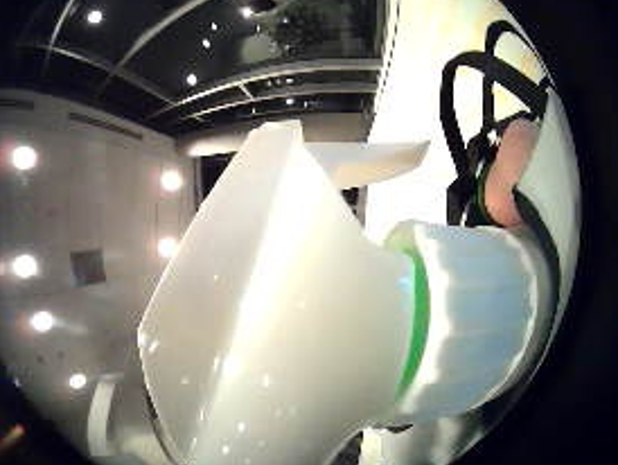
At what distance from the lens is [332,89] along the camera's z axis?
1950 mm

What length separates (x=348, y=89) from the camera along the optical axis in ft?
6.35

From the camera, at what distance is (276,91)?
1990mm

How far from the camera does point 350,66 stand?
1457 millimetres

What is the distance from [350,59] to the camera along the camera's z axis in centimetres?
143.6
